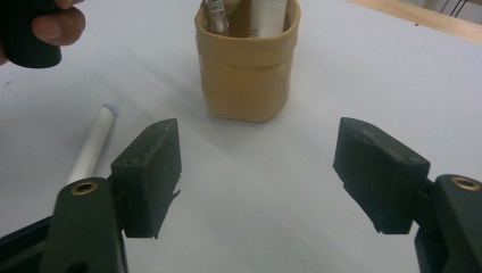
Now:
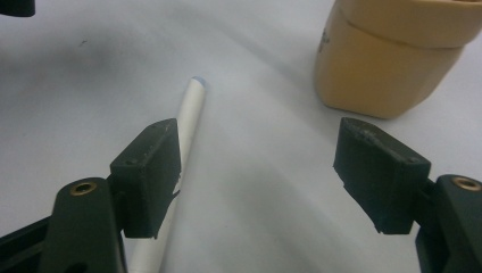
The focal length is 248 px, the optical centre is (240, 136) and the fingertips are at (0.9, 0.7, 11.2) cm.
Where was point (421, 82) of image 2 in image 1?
[268, 91]
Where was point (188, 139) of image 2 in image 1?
[95, 155]
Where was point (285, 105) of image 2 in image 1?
[183, 120]
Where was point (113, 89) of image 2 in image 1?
[35, 120]
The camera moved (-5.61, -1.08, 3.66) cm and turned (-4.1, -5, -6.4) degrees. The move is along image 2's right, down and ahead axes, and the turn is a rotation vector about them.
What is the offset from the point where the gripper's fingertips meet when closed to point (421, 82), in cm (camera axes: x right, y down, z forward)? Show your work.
In image 1: (268, 91)
Lens distortion: small
Without the rotation = (268, 91) rotated by (4.1, 5, 6.4) degrees = (297, 76)
Shift in x = 297 - 421 = -124 px
Pixels from centre = 297 - 240 = 57 px
Depth = (focal length * move right - pixels from centre * move ahead) / shift = (248 * (-5.61) - 57 * 3.66) / (-124) = (-1391.28 - 208.62) / (-124) = -1599.9 / (-124) = 12.9 cm
Right of the camera = (x - centre x) * depth / focal length = (421 - 240) * 12.9 / 248 = 9.4 cm
Down from the camera = (y - centre y) * depth / focal length = (82 - 136) * 12.9 / 248 = -2.8 cm
From the fingertips = (right, down, depth) - fingertips = (9.4, -2.8, 12.9) - (0.9, 0.7, 11.2) = (8.5, -3.5, 1.7) cm
Between the fingers? no
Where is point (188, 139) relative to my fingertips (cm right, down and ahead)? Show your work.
In image 1: (95, 155)
Lens distortion: small
Without the rotation = (95, 155) rotated by (4.1, 5, 6.4) degrees = (123, 122)
Shift in x = 123 - 188 = -65 px
Pixels from centre = 123 - 240 = -117 px
Depth = (focal length * move right - pixels from centre * move ahead) / shift = (248 * (-5.61) - (-117) * 3.66) / (-65) = (-1391.28 - (-428.22)) / (-65) = -963.06 / (-65) = 14.8 cm
Right of the camera = (x - centre x) * depth / focal length = (188 - 240) * 14.8 / 248 = -3.1 cm
Down from the camera = (y - centre y) * depth / focal length = (139 - 136) * 14.8 / 248 = 0.2 cm
From the fingertips = (right, down, depth) - fingertips = (-3.1, 0.2, 14.8) - (0.9, 0.7, 11.2) = (-4.0, -0.5, 3.6) cm
Between the fingers? no
